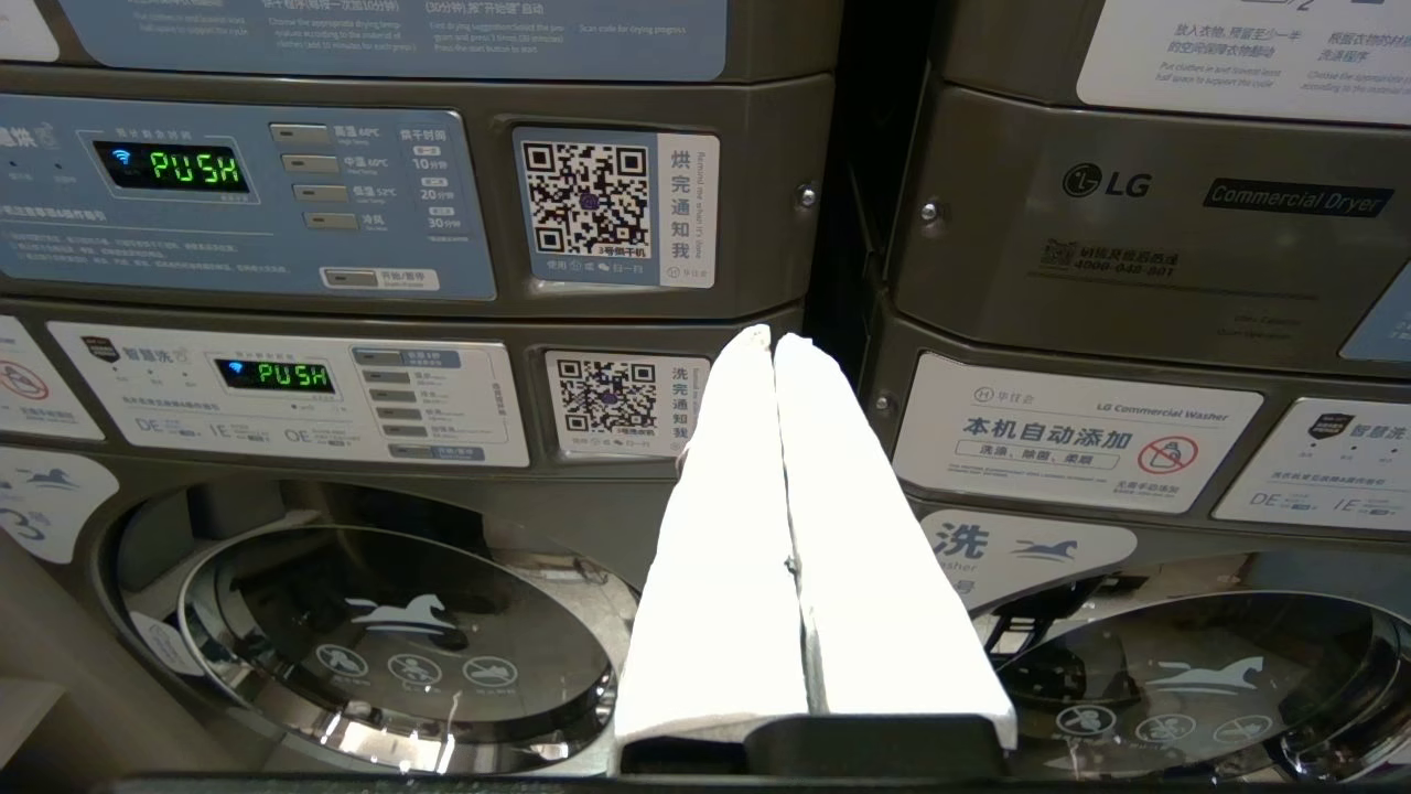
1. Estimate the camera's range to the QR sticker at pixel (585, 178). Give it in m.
roughly 0.356 meters
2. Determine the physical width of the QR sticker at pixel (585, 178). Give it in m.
roughly 0.060 meters
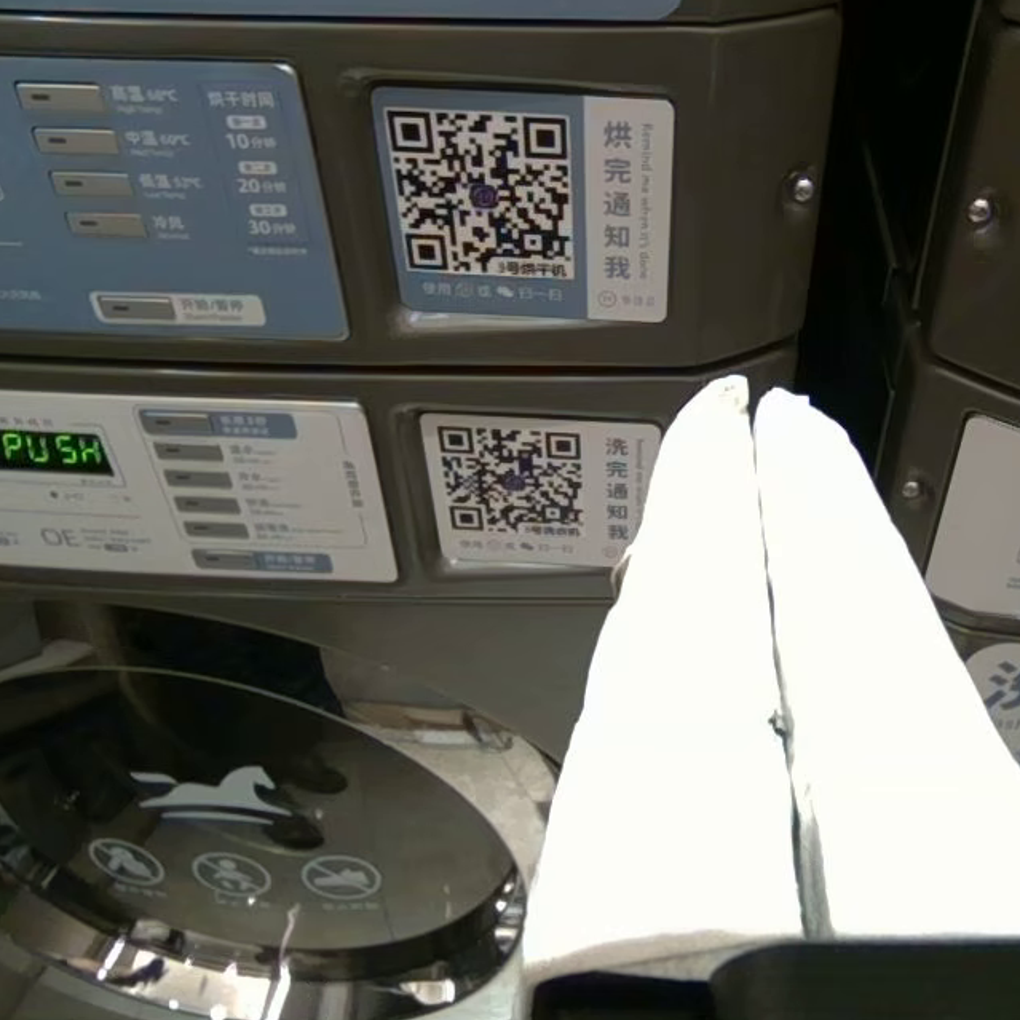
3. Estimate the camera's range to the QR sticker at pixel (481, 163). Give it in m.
roughly 0.353 meters
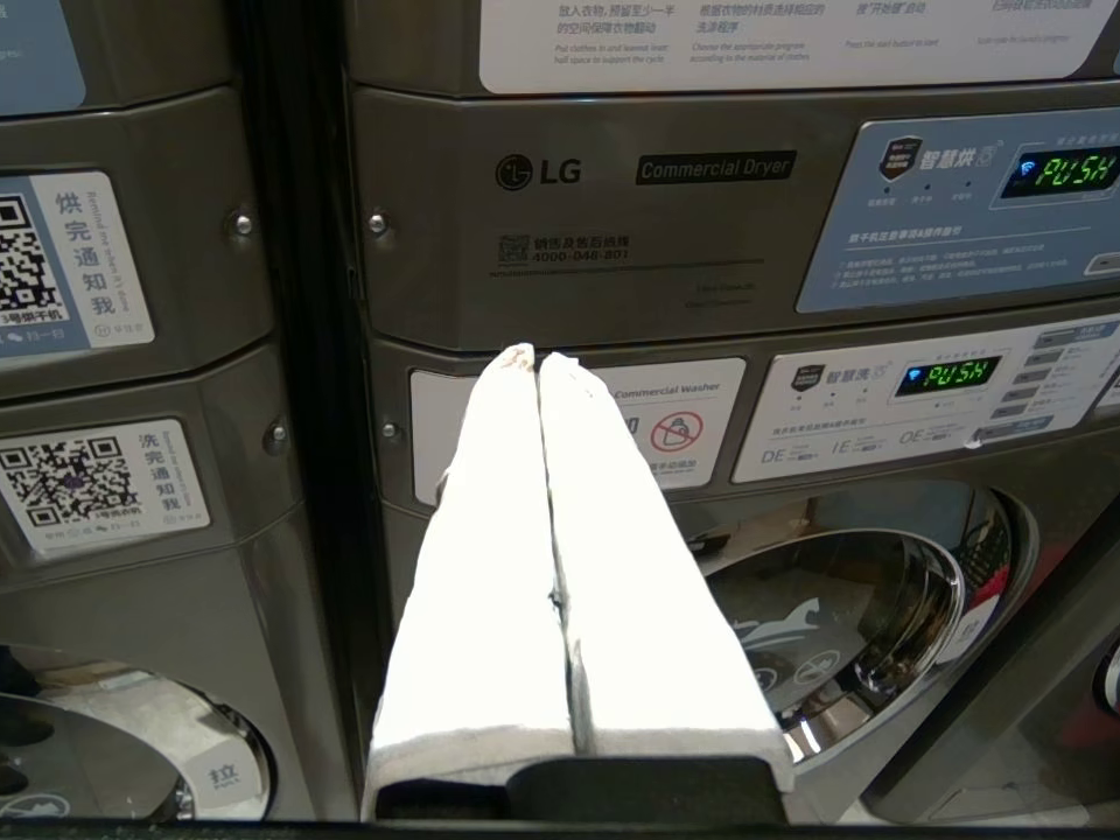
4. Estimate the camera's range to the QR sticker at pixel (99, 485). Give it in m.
roughly 0.417 meters
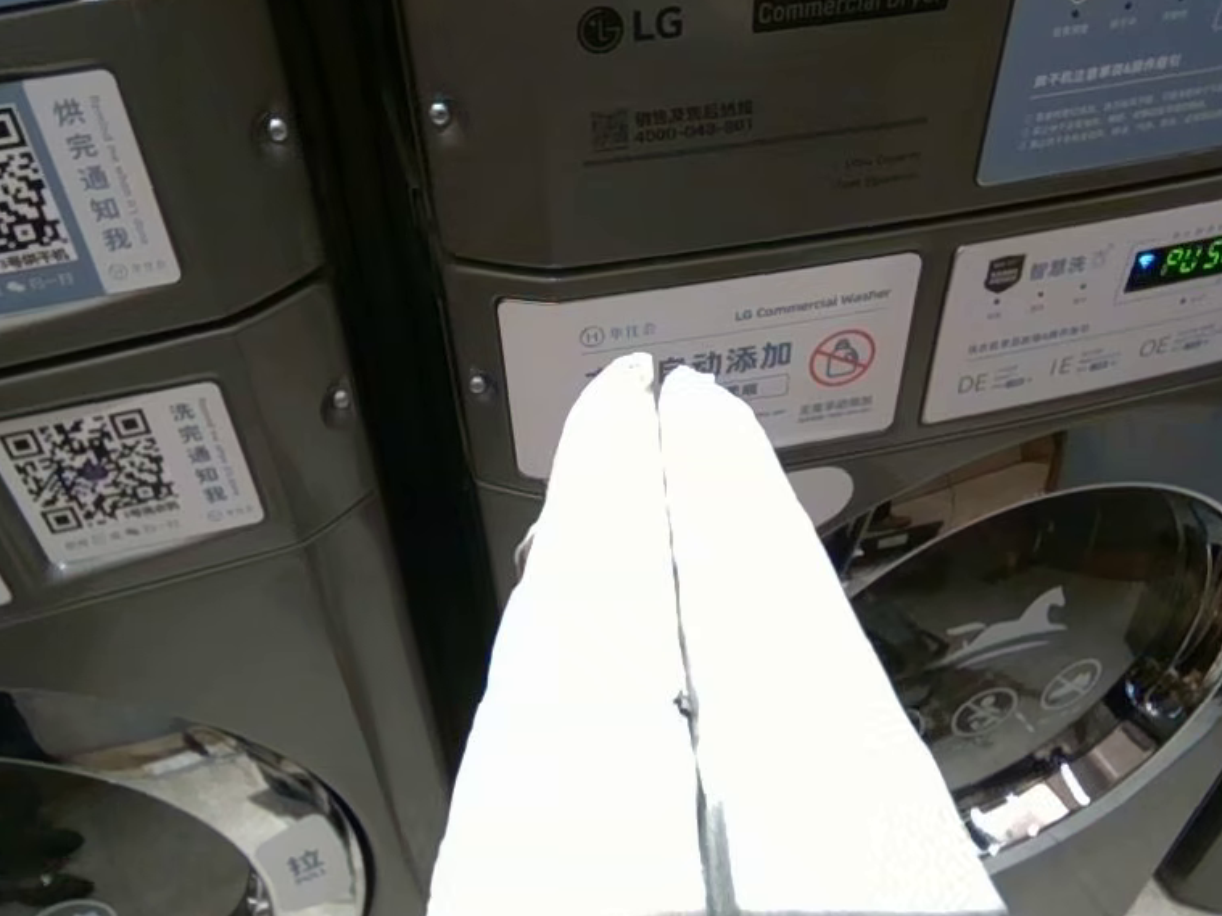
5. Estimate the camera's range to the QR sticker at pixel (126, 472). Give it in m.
roughly 0.466 meters
